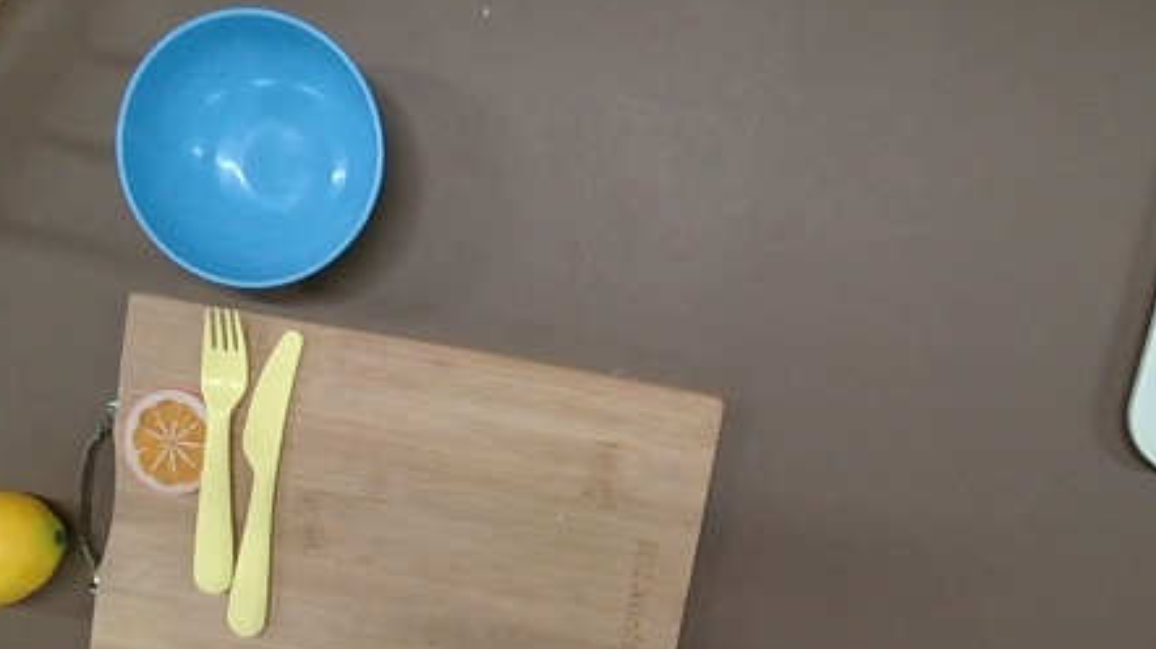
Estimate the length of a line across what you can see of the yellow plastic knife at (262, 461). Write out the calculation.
Real size ≈ 16.6 cm
Edges: (240, 634), (278, 340)
Apparent size = √((278 - 240)² + (634 - 340)²) = 296 px
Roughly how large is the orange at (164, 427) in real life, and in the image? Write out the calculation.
Real size ≈ 5.5 cm
Edges: (164, 391), (164, 490)
Apparent size = 490 - 391 = 99 px
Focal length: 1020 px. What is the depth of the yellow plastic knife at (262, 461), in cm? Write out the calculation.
Depth = focal length · real size / apparent size = 1020 · 16.6 / 296 = 57.2 cm
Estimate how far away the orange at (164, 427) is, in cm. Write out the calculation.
Depth = focal length · real size / apparent size = 1020 · 5.5 / 99 = 56.7 cm
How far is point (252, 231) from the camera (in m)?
0.540
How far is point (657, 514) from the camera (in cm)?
55.4
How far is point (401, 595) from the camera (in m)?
0.567
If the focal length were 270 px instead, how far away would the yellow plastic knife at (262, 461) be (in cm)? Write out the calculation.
Depth = focal length · real size / apparent size = 270 · 16.6 / 296 = 15.1 cm
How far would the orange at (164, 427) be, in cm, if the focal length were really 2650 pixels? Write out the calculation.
Depth = focal length · real size / apparent size = 2650 · 5.5 / 99 = 147.2 cm
